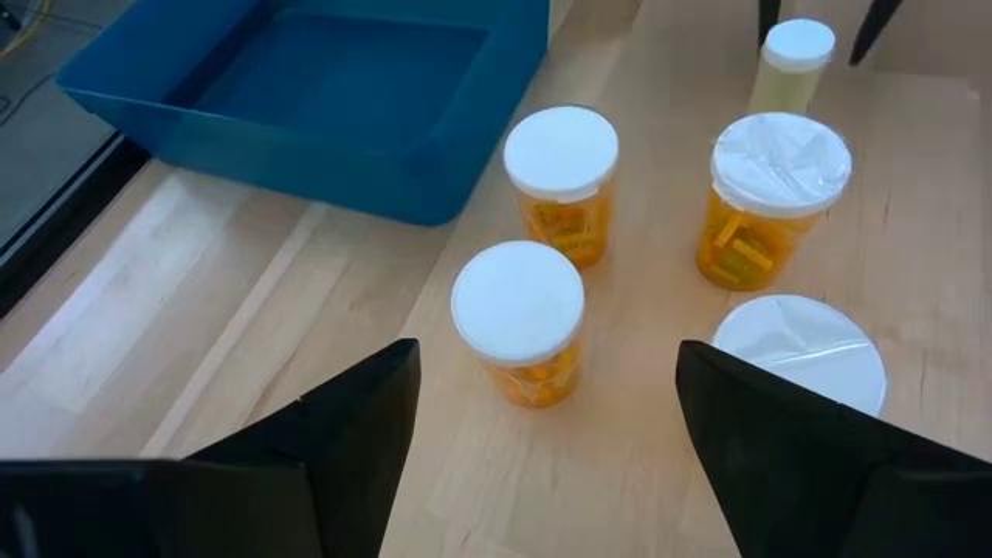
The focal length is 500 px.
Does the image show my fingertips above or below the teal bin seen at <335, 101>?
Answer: Below
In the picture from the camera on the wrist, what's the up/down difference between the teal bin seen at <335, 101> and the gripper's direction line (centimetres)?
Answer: up 5.6
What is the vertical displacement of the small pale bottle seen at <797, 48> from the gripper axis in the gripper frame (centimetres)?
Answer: up 7.8
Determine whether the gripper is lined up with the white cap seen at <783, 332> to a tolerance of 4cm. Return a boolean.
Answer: False
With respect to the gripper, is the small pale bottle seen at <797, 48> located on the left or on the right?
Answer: right
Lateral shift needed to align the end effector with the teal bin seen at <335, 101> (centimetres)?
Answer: left 12.5
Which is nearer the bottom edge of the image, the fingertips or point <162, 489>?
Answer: Point <162, 489>
